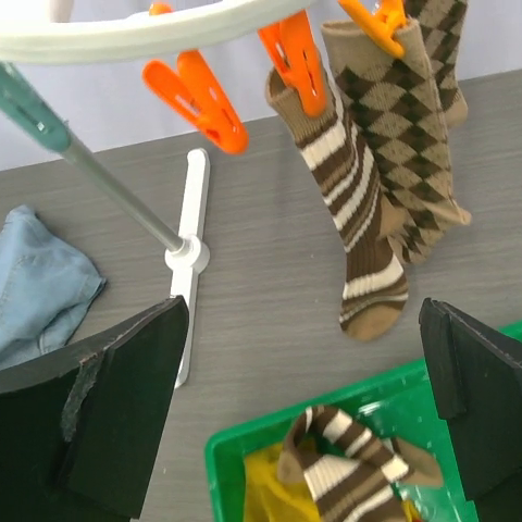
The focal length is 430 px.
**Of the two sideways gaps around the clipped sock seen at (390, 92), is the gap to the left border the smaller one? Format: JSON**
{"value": "no"}

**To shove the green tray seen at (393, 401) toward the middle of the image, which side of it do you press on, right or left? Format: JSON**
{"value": "right"}

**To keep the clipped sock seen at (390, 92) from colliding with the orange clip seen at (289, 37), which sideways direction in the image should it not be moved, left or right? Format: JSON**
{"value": "left"}

